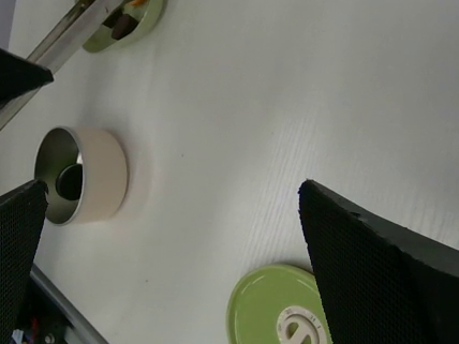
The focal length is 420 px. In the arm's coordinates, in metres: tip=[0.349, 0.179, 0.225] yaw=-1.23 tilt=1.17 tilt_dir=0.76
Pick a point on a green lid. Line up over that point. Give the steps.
Green lid: pixel (279, 337)
Spot straight below the gripper: (374, 185)
Gap right in the picture ≈ -0.079 m
Gap up in the picture ≈ -0.122 m
Picture right, in the arm's axes = (cos(yaw), sin(yaw)) = (cos(-1.23), sin(-1.23)) = (0.334, -0.942)
Picture up, in the arm's axes = (-sin(yaw), cos(yaw)) = (0.942, 0.334)
Move = gap right × picture right + gap up × picture up = -0.079 × (0.334, -0.942) + (-0.122) × (0.942, 0.334) = (-0.141, 0.034) m
New position = tip + move = (0.349, 0.179) + (-0.141, 0.034) = (0.208, 0.213) m
Distance to move = √((-0.141)² + 0.034²) = 0.145 m
Lined up before moving (within 0.02 m)? 0.145 ≥ 0.02, so no
